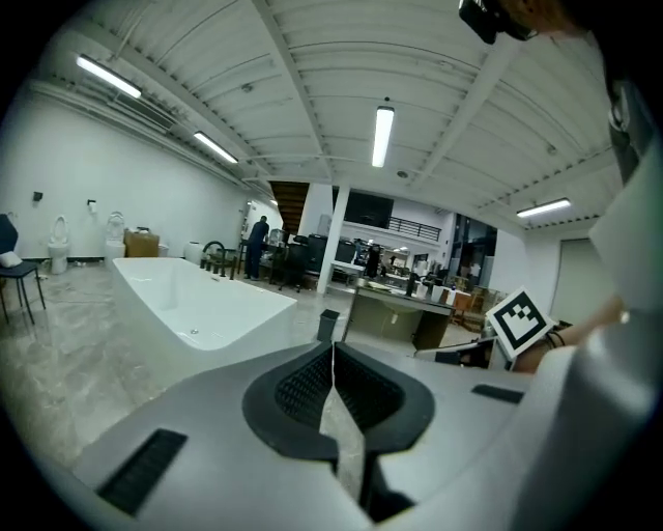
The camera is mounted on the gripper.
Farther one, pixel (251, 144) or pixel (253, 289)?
Pixel (251, 144).
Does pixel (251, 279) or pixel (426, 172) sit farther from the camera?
Pixel (251, 279).
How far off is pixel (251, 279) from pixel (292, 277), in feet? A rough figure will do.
Roughly 3 feet.
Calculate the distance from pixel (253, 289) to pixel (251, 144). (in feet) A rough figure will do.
Roughly 12 feet.
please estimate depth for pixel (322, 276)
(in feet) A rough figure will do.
Roughly 12 feet.
